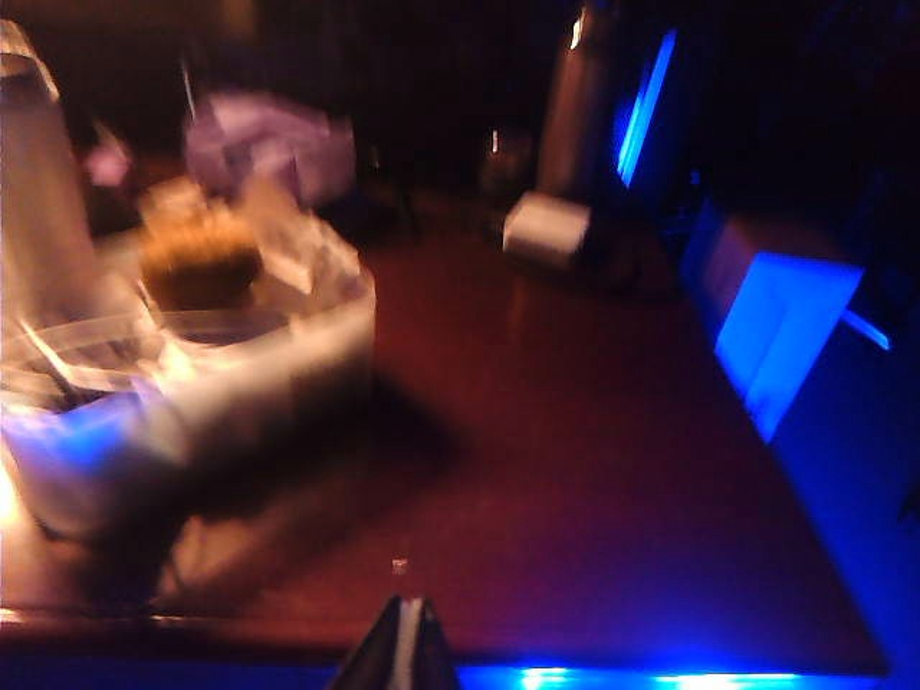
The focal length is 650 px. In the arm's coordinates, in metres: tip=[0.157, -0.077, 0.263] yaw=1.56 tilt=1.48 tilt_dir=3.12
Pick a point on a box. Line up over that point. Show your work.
Box: pixel (281, 361)
Spot straight below the gripper: below the picture
Gap right in the picture ~ -0.093 m
Gap up in the picture ~ 0.254 m
Picture right, in the arm's axes = (cos(yaw), sin(yaw)) = (cos(1.56), sin(1.56)) = (0.011, 1.000)
Picture up, in the arm's axes = (-sin(yaw), cos(yaw)) = (-1.000, 0.011)
Move = gap right * picture right + gap up * picture up = -0.093 * (0.011, 1.000) + 0.254 * (-1.000, 0.011) = (-0.255, -0.090) m
New position = tip + move = (0.157, -0.077) + (-0.255, -0.090) = (-0.098, -0.167) m
Length of the move = sqrt((-0.255)**2 + (-0.090)**2) = 0.270 m
Lined up to begin with (within 0.02 m)? 0.270 >= 0.02, so no
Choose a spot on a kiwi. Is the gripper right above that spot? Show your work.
Kiwi: pixel (203, 259)
Spot straight below the gripper: below the picture
Gap right in the picture ~ -0.144 m
Gap up in the picture ~ 0.291 m
Picture right, in the arm's axes = (cos(yaw), sin(yaw)) = (cos(1.56), sin(1.56)) = (0.011, 1.000)
Picture up, in the arm's axes = (-sin(yaw), cos(yaw)) = (-1.000, 0.011)
Move = gap right * picture right + gap up * picture up = -0.144 * (0.011, 1.000) + 0.291 * (-1.000, 0.011) = (-0.293, -0.141) m
New position = tip + move = (0.157, -0.077) + (-0.293, -0.141) = (-0.136, -0.218) m
Length of the move = sqrt((-0.293)**2 + (-0.141)**2) = 0.325 m
Lined up (within 0.02 m)? 0.325 >= 0.02, so no
